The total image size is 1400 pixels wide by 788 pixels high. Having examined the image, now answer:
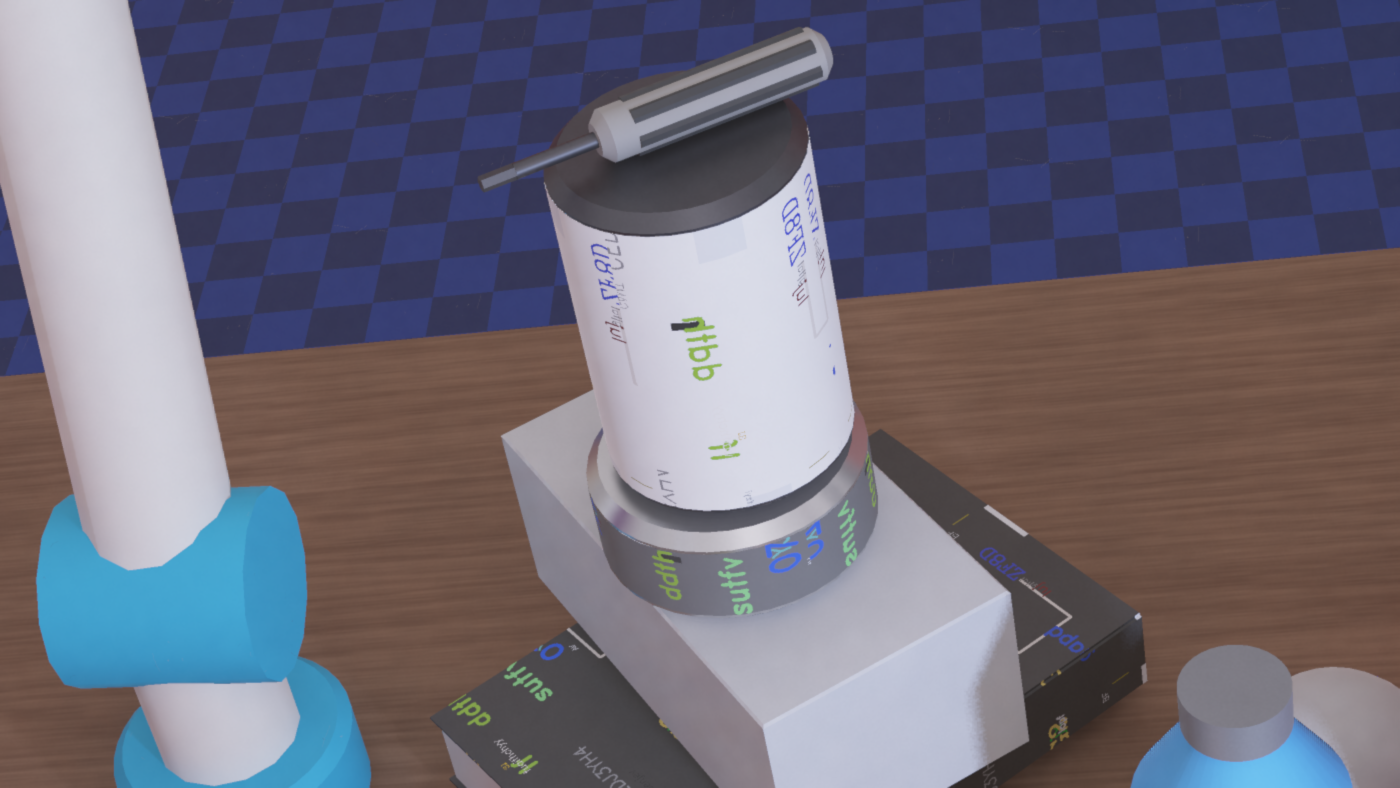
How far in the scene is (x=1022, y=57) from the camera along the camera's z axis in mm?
2481

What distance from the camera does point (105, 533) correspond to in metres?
0.90

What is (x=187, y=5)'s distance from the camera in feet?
9.05

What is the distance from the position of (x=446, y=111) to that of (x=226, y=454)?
144.3 cm

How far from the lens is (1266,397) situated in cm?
106.9

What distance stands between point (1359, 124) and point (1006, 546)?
1452 millimetres

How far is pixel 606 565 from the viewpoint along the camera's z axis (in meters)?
0.91

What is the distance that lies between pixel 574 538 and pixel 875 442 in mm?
138

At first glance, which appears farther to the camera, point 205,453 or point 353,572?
point 353,572

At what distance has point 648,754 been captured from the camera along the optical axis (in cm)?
92.8

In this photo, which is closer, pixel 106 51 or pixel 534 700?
pixel 106 51

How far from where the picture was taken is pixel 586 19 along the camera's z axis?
2.63 meters

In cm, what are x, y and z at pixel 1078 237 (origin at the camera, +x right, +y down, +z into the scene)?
(29.2, -12.1, 228.6)

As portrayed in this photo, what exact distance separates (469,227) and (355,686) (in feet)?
4.63

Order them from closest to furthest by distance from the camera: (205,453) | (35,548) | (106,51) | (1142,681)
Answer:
(106,51)
(205,453)
(1142,681)
(35,548)

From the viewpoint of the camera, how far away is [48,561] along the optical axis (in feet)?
2.98

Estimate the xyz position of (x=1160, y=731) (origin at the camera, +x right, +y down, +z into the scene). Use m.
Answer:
(0.149, 0.109, 0.956)
